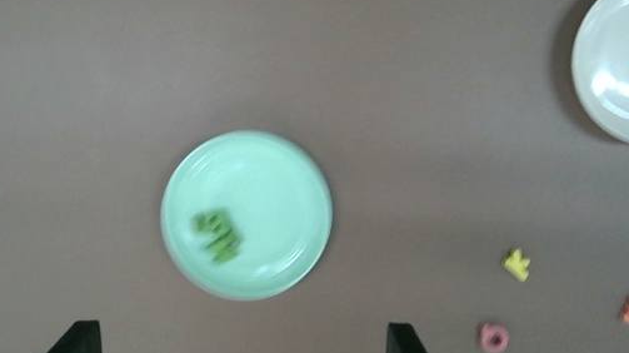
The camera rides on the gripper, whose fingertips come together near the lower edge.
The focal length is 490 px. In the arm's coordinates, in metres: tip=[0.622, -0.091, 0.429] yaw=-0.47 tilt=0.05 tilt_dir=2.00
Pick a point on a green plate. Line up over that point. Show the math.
Green plate: pixel (258, 179)
Spot straight below the gripper: (281, 198)
Error right in the image ≈ -0.027 m
Error up in the image ≈ 0.023 m
Image right, in the arm's axes = (cos(yaw), sin(yaw)) = (cos(-0.47), sin(-0.47)) = (0.892, -0.453)
Image up, in the arm's axes = (-sin(yaw), cos(yaw)) = (0.453, 0.892)
Move = error right * image right + error up * image up = -0.027 * (0.892, -0.453) + 0.023 * (0.453, 0.892) = (-0.014, 0.033) m
Goal = tip + move = (0.622, -0.091) + (-0.014, 0.033) = (0.608, -0.058) m
Length of the move = sqrt((-0.014)^2 + 0.033^2) = 0.036 m
Already lined up (within 0.02 m)? 0.036 >= 0.02, so no
